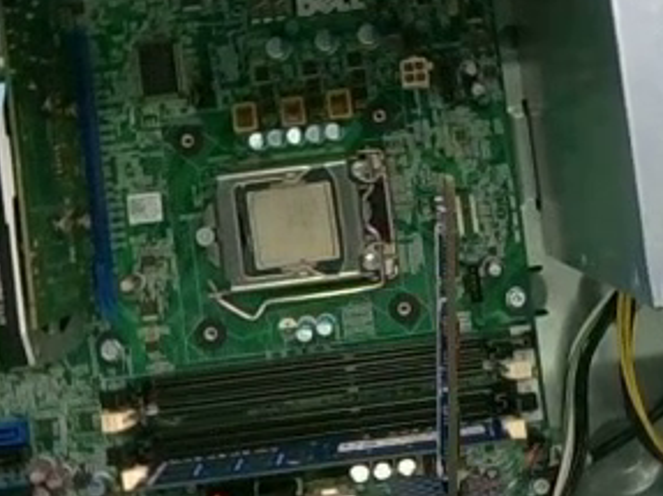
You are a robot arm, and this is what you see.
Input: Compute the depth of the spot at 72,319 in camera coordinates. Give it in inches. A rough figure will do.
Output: ~13 inches.
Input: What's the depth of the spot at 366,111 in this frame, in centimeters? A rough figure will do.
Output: ~35 centimeters.
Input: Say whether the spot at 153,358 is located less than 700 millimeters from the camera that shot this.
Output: Yes.
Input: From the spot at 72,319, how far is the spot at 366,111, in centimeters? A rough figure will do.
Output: ~13 centimeters.
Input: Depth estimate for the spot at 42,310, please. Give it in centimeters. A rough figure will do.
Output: ~30 centimeters.
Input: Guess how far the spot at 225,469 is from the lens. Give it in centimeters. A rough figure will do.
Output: ~34 centimeters.
